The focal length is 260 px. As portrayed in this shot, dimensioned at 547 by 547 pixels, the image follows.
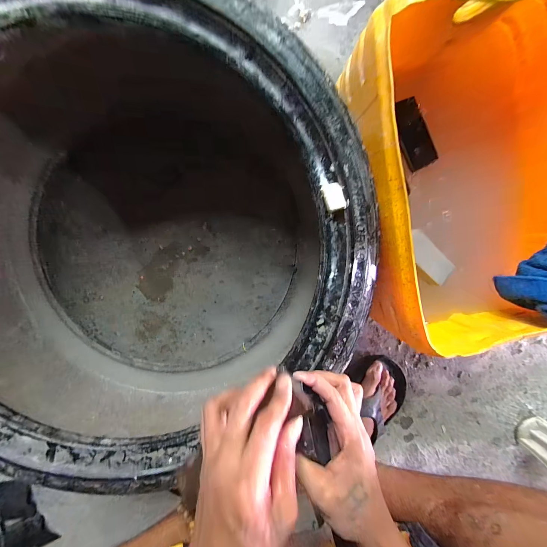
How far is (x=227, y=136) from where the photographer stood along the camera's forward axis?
43.6cm

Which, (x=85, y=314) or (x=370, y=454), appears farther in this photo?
(x=85, y=314)

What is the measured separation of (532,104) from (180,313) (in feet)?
2.091

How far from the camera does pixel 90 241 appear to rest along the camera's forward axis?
0.478 m

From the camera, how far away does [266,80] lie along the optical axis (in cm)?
25.8

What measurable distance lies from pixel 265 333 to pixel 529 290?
1.275ft

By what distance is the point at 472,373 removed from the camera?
55.5 centimetres

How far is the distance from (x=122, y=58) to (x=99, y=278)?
0.361 m

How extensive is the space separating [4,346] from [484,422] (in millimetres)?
947

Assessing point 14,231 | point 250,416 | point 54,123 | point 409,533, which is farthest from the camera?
point 14,231

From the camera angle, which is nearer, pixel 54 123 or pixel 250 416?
pixel 250 416

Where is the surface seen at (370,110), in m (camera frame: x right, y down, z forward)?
(0.109, -0.182, 0.287)

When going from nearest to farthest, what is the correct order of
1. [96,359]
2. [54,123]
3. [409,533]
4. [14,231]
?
[409,533] → [54,123] → [14,231] → [96,359]

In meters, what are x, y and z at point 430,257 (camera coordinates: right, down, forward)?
(0.226, -0.023, 0.369)

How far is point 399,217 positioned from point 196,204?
353 mm

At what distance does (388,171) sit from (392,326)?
0.206m

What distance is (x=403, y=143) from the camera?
1.143 ft

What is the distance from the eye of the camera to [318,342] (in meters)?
0.296

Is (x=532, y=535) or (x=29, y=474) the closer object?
(x=532, y=535)

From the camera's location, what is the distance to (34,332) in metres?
0.458

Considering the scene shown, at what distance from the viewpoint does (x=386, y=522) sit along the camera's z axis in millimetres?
238

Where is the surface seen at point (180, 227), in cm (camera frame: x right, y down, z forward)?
(-17.7, -8.7, 48.6)

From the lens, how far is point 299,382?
0.870 feet
